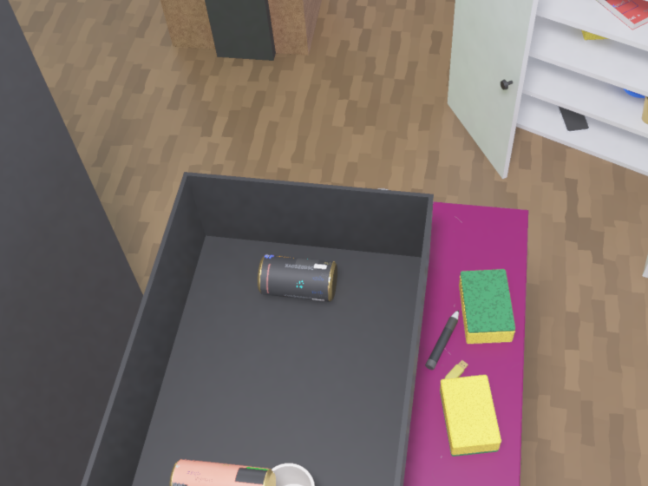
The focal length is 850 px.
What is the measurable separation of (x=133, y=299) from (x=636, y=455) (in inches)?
47.75

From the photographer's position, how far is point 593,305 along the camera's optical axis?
2.202 metres

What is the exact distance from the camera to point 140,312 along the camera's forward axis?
1.224m

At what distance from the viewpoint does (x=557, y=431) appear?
6.614 ft

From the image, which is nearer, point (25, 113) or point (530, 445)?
point (25, 113)

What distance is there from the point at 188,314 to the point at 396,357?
0.350 m

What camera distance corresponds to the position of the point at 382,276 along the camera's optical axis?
1.431 m

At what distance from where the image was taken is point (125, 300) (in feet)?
6.206

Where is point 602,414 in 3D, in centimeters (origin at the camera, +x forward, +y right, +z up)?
(203.3, 66.5, -40.9)

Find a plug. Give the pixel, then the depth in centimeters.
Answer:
[457,371], 131.5 centimeters

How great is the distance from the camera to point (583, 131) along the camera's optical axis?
2.517 m

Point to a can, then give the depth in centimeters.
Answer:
(297, 278), 136.7 centimeters

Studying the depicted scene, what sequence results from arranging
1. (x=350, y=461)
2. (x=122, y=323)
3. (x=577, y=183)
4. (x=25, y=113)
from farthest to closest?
(x=577, y=183)
(x=122, y=323)
(x=25, y=113)
(x=350, y=461)

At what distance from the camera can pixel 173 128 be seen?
2654mm

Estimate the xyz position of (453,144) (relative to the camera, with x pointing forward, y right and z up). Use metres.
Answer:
(2.544, 0.385, 0.294)

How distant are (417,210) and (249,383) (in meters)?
0.378

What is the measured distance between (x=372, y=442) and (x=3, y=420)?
0.614m

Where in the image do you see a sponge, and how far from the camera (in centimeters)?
(469, 416), 124.3 centimeters

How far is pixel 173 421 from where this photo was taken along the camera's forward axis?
1.305 metres
